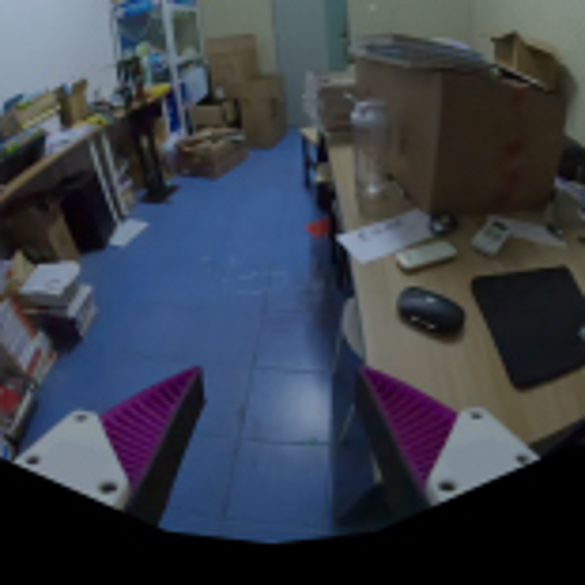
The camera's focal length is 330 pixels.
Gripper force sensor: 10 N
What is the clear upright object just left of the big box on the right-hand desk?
It looks like a clear plastic bottle.
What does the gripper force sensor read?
10 N
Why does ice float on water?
Ice floats because it is less dense than liquid water.
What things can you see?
I can see desks, cardboard boxes, a computer mouse, a mouse mat, a clear bottle, papers, shelving and two gripper fingers.
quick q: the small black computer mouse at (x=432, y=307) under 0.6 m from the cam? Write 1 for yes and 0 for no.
1
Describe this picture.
A gripper with two purple-ribbed fingers is held in a cluttered room with a blue floor, desks along both sides and cardboard boxes.
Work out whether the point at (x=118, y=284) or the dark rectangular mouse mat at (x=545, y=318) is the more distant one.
The point at (x=118, y=284).
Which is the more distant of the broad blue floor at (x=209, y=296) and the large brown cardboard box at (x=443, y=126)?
The broad blue floor.
